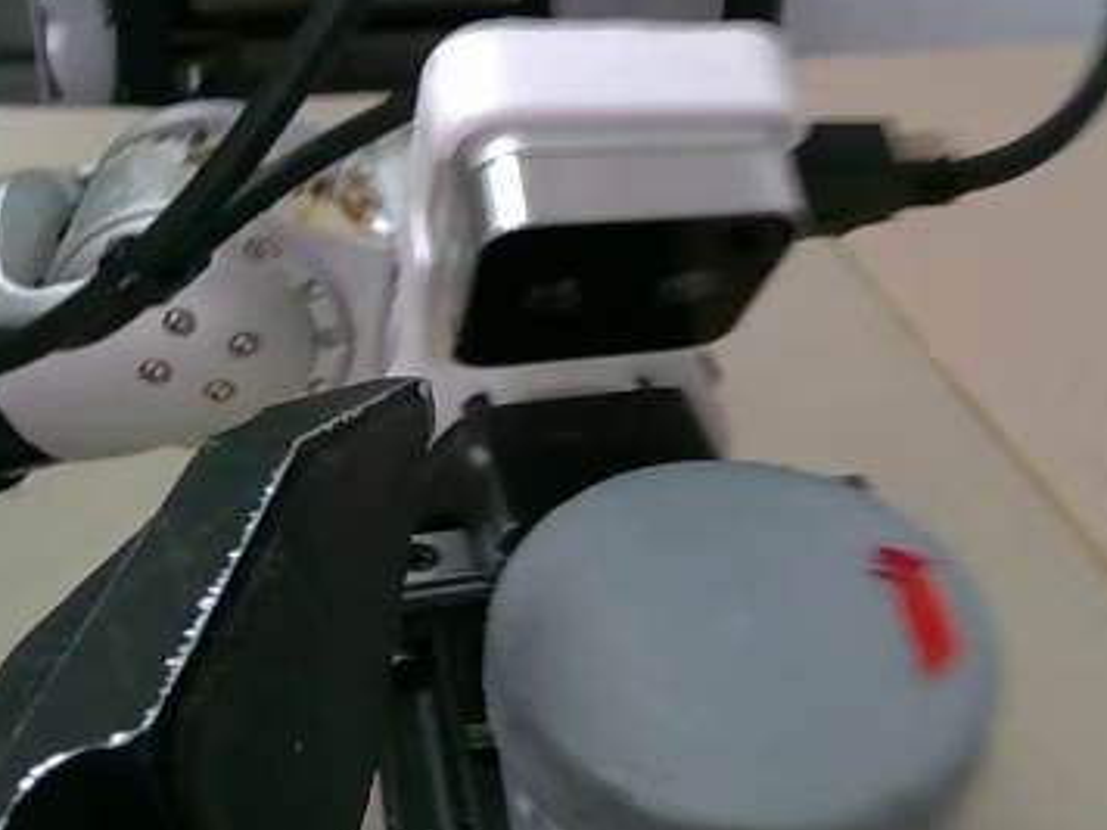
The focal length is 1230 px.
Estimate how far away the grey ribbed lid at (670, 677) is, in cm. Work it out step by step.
Real size ≈ 5.0 cm
Edge pixels: (486, 677), (996, 677)
Size in pixels = 996 − 486 = 510 px
Distance = focal length × real size / size in pixels = 1230 × 5.0 / 510 = 12.1 cm
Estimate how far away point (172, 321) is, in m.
0.244
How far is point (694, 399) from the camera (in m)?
0.187
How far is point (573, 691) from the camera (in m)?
0.115
